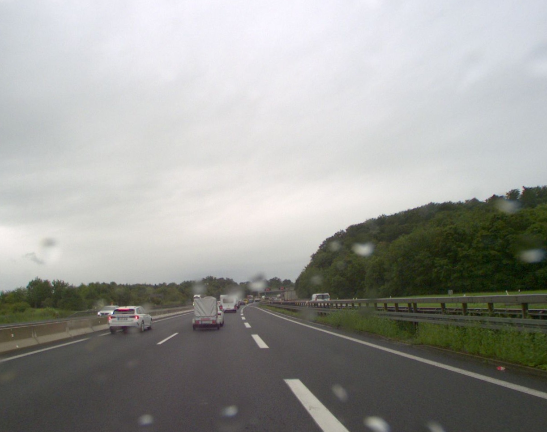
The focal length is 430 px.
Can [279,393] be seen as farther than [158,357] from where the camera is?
No

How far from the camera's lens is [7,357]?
38.1 ft

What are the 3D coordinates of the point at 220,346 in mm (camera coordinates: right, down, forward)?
(-1876, 4428, 14388)

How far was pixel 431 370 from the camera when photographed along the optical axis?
366 inches

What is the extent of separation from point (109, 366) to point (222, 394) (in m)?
4.50

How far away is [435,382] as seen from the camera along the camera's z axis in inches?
316

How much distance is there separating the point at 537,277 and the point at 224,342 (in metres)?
77.5

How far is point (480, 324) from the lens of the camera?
11.6m

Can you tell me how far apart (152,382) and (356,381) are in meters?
3.87

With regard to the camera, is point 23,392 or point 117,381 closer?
point 23,392

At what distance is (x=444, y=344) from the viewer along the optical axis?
42.1ft

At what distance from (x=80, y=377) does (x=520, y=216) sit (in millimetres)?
90493

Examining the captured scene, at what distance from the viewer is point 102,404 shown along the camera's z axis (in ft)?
19.4

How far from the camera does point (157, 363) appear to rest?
10.4m

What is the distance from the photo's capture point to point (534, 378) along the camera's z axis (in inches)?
328

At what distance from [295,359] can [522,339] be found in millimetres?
5067

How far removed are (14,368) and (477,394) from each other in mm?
10062

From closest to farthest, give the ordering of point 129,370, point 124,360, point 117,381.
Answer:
point 117,381 → point 129,370 → point 124,360

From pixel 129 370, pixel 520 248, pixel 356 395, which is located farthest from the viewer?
pixel 520 248

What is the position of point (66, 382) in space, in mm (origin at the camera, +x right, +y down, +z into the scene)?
(-4103, 3187, 7675)

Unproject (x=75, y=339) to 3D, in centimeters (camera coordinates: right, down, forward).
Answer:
(-925, 551, 1850)

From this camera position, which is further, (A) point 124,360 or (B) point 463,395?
(A) point 124,360

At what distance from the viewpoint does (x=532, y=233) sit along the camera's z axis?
7985 cm
